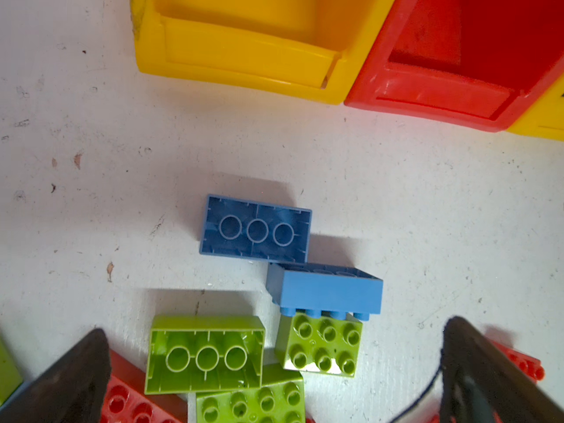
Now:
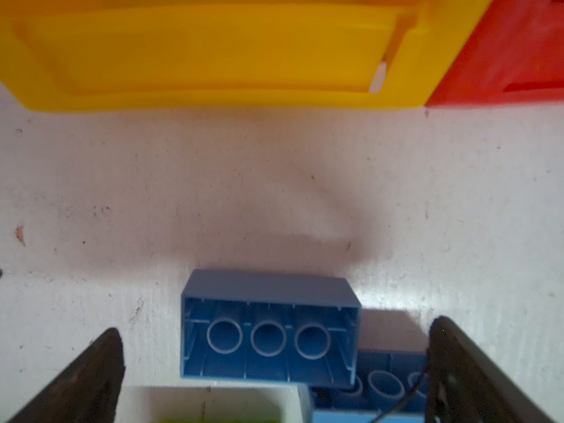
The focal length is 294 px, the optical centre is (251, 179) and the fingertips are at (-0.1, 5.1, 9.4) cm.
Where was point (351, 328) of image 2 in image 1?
[304, 227]
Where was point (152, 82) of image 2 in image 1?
[214, 64]
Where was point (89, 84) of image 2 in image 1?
[181, 58]
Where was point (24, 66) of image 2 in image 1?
[154, 40]
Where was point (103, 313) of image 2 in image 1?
[131, 226]
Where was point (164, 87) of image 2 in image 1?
[220, 68]
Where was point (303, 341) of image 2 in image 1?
[277, 234]
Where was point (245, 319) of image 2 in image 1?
[243, 216]
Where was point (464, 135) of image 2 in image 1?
[363, 134]
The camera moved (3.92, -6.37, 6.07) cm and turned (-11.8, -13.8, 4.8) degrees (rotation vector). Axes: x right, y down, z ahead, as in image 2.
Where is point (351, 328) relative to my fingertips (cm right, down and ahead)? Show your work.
Same point in image 1: (304, 227)
Lens distortion: small
Without the rotation = (304, 227) rotated by (11.8, 13.8, -4.8) degrees = (383, 159)
Shift in y = 159 - 328 = -169 px
Pixels from centre = 159 - 179 = -20 px
Depth = (focal length * move down - pixels from centre * move ahead) / shift = (294 * (-6.37) - (-20) * 6.07) / (-169) = (-1872.78 - (-121.4)) / (-169) = -1751.38 / (-169) = 10.4 cm
Right of the camera ~ 3.5 cm
Down from the camera ~ 4.9 cm
From the fingertips = (right, down, depth) - fingertips = (3.5, 4.9, 10.4) - (-0.1, 5.1, 9.4) = (3.6, -0.2, 1.0) cm
If I closed now, would that point be between the fingertips? maybe
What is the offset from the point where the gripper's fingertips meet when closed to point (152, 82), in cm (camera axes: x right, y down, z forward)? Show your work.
Same point in image 1: (214, 64)
Lens distortion: small
Without the rotation = (214, 64) rotated by (11.8, 13.8, -4.8) degrees = (272, -11)
Shift in x = 272 - 152 = 120 px
Pixels from centre = 272 - 251 = 21 px
Depth = (focal length * move right - pixels from centre * move ahead) / shift = (294 * 3.92 - 21 * 6.07) / 120 = (1152.48 - 127.47) / 120 = 1025.01 / 120 = 8.5 cm
Right of the camera ~ -2.9 cm
Down from the camera ~ -2.6 cm
From the fingertips = (right, down, depth) - fingertips = (-2.9, -2.6, 8.5) - (-0.1, 5.1, 9.4) = (-2.8, -7.7, -0.9) cm
If I closed now, would that point be between the fingertips? no
